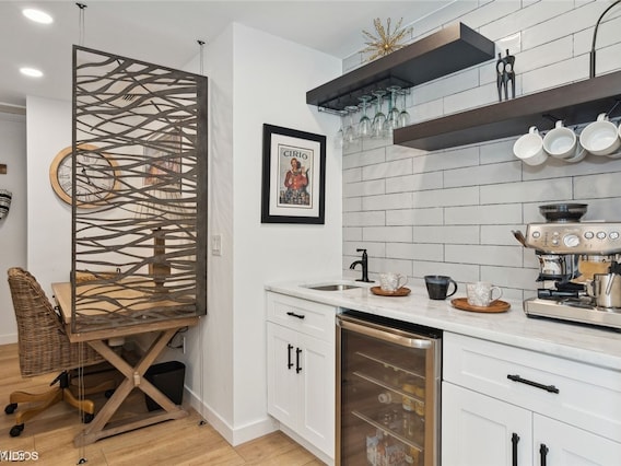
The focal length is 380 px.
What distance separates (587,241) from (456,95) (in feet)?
3.68

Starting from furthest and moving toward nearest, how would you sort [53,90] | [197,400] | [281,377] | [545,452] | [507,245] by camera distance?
[53,90]
[197,400]
[281,377]
[507,245]
[545,452]

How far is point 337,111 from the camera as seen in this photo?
2717 mm

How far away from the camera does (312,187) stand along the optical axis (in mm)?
2646

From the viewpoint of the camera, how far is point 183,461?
2.08 m

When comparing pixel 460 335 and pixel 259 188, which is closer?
pixel 460 335

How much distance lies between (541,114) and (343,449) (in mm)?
1712

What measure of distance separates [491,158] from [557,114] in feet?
1.48

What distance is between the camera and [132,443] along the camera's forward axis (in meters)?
2.25

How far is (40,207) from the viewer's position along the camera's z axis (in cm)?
369

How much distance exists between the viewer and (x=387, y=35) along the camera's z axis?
230cm

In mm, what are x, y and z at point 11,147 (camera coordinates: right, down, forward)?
(-3248, -932, 4065)

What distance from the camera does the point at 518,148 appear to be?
173 cm

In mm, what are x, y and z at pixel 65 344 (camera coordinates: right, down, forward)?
(-1532, 692, 2346)

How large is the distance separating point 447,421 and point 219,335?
1.46 meters

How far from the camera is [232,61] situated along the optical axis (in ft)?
7.50

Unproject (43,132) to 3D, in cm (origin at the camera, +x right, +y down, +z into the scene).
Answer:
(-264, -99, 371)

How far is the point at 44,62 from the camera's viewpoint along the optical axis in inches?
114

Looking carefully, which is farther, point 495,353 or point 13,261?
point 13,261

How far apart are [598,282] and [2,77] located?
427 centimetres

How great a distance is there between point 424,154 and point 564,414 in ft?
4.94

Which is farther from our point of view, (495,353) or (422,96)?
(422,96)

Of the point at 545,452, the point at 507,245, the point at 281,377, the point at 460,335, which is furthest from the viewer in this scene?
the point at 281,377
